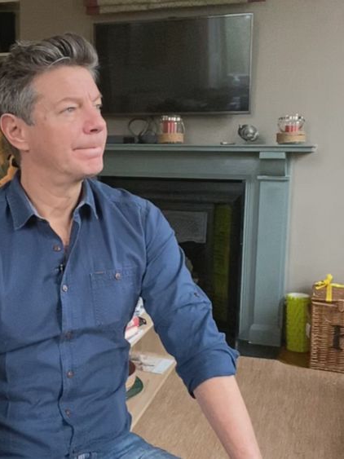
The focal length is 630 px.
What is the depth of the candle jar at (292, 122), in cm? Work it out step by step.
Edges: (277, 122), (305, 122)
True size ≈ 13.8 cm
Apparent size = 305 - 277 = 28 px
Depth = focal length * true size / apparent size = 630 * 13.8 / 28 = 310.5 cm
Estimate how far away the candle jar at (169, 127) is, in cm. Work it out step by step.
Edges: (170, 115), (170, 143)
True size ≈ 15.6 cm
Apparent size = 143 - 115 = 28 px
Depth = focal length * true size / apparent size = 630 * 15.6 / 28 = 351.0 cm
